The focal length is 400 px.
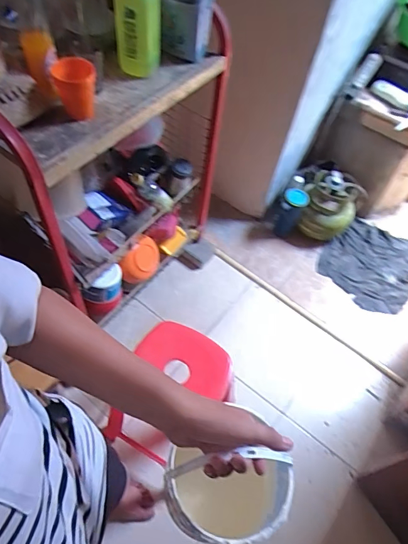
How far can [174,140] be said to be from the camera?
4.844 feet

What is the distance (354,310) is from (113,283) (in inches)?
40.72

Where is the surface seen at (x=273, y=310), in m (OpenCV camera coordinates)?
(0.298, 0.165, 1.726)

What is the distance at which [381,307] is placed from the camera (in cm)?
175.3

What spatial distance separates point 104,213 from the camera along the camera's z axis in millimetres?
1277

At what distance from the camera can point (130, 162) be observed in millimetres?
1427

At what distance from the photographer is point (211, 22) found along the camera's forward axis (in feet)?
3.67

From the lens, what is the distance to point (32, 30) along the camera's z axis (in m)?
0.89

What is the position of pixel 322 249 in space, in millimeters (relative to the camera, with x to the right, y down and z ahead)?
(556, -108, 1904)

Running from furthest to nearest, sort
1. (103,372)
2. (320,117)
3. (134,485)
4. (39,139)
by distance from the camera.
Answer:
(320,117) > (134,485) > (39,139) > (103,372)

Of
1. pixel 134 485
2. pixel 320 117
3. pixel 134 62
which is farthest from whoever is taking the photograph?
pixel 320 117

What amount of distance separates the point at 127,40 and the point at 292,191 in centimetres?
98.8

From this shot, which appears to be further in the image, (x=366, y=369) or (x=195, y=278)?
(x=195, y=278)

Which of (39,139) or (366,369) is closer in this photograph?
(39,139)

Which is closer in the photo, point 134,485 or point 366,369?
point 134,485

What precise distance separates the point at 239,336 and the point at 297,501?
634 mm

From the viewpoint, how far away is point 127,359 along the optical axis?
1.486 ft

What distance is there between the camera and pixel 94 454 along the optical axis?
0.55 meters

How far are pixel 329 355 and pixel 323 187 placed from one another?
2.453 feet

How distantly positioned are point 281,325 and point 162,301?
51.8 cm

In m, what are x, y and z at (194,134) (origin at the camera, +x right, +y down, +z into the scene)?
(-0.034, -0.481, 1.421)

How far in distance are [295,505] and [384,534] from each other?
280mm

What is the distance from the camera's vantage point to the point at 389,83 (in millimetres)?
1819
